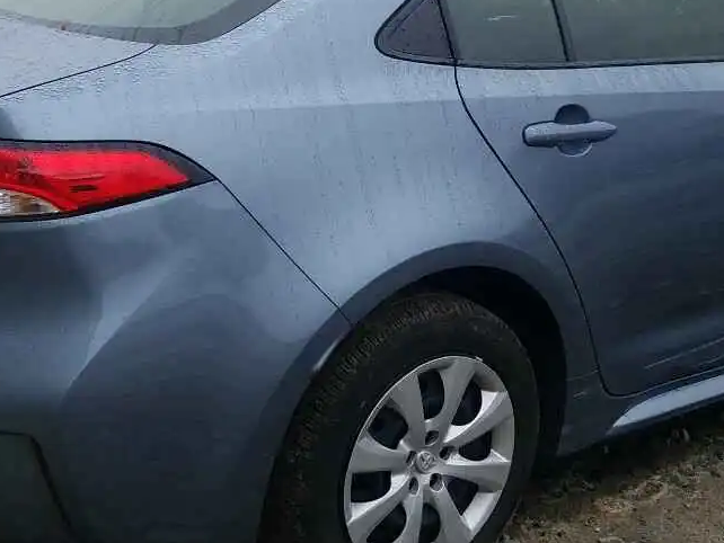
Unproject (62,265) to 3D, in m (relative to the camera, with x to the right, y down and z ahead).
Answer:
(-0.52, -0.01, 2.40)

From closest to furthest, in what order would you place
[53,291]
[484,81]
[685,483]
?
1. [53,291]
2. [484,81]
3. [685,483]

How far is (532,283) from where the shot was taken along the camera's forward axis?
9.62 ft

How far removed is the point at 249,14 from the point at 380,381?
2.54 feet

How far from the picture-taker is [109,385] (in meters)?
2.44

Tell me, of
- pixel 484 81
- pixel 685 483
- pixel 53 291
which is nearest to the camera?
pixel 53 291

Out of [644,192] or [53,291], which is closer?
[53,291]

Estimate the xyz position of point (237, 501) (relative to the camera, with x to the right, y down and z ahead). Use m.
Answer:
(-0.24, 0.43, 2.66)

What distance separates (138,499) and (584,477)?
1.46m

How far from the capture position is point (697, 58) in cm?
331

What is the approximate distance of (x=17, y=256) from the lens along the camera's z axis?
2405 mm

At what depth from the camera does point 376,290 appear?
2650 mm

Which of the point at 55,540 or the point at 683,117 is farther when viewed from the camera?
the point at 683,117

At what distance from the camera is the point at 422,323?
2.75 m

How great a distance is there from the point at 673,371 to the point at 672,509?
368 millimetres

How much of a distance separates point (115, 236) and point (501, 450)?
3.47 feet

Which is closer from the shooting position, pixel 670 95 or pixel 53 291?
pixel 53 291

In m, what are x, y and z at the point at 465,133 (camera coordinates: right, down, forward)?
(0.21, -0.28, 2.81)

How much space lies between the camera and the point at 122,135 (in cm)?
244

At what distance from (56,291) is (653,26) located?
5.30ft

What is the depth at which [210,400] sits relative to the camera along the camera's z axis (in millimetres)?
2532

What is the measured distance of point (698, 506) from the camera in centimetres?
351

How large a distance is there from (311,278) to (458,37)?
0.68 metres
